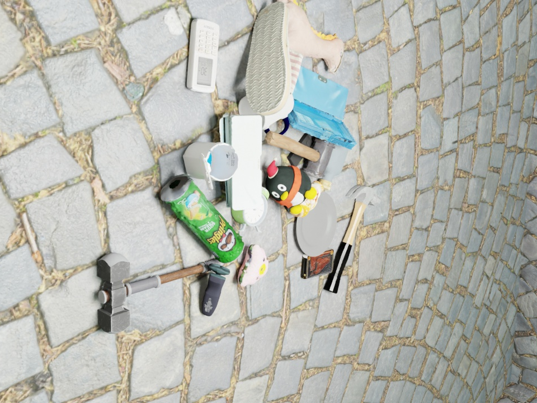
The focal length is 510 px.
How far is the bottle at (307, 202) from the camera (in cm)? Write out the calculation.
Edge pixels: (326, 181), (295, 216)
True size parallel to the image plane ≈ 12.0 cm
Apparent size = sqrt((326 - 295)^2 + (216 - 181)^2) = 47 px
Distance from the camera = focal length * true size / apparent size = 510 * 12.0 / 47 = 130.2 cm
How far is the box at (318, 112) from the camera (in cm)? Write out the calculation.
Edge pixels: (289, 118), (356, 142)
True size parallel to the image plane ≈ 17.4 cm
Apparent size = sqrt((356 - 289)^2 + (142 - 118)^2) = 71 px
Distance from the camera = focal length * true size / apparent size = 510 * 17.4 / 71 = 125.0 cm
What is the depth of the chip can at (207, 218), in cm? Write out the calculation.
Edge pixels: (168, 180), (238, 257)
True size parallel to the image plane ≈ 21.3 cm
Apparent size = sqrt((238 - 168)^2 + (257 - 180)^2) = 104 px
Distance from the camera = focal length * true size / apparent size = 510 * 21.3 / 104 = 104.5 cm
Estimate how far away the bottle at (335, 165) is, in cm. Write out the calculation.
Edge pixels: (342, 146), (329, 181)
True size parallel to the image plane ≈ 10.0 cm
Apparent size = sqrt((342 - 329)^2 + (181 - 146)^2) = 37 px
Distance from the camera = focal length * true size / apparent size = 510 * 10.0 / 37 = 137.8 cm
